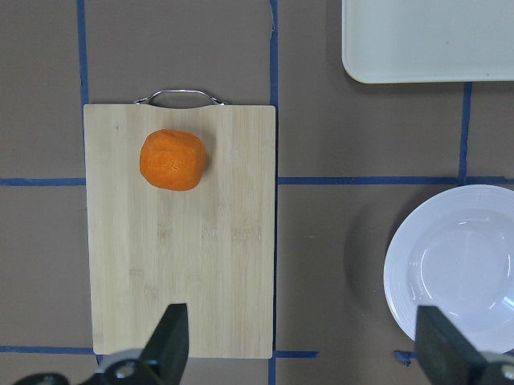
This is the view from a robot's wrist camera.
the orange, width
=> Approximately 7.6 centimeters.
i need the depth for the orange
=> 41.2 centimeters from the camera.
